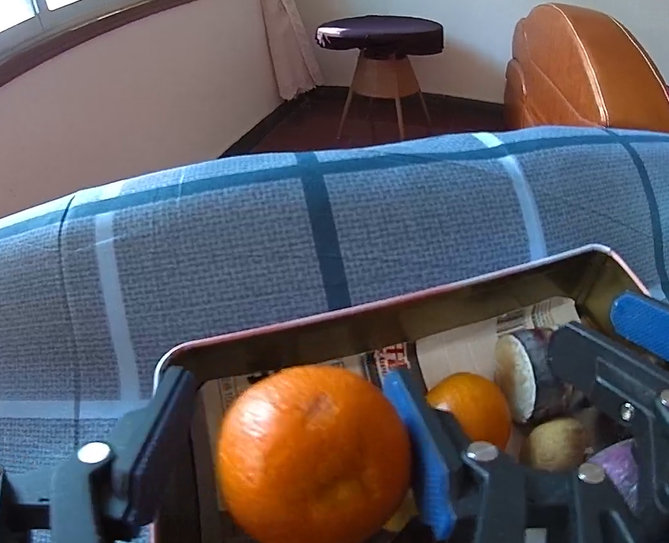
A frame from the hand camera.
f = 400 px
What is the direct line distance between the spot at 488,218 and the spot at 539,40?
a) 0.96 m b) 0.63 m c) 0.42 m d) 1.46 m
d
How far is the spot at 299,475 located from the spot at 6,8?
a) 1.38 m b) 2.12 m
a
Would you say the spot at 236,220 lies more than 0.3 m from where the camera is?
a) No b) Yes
a
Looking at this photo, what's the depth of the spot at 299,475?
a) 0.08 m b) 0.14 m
a
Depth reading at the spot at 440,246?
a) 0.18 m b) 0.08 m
a
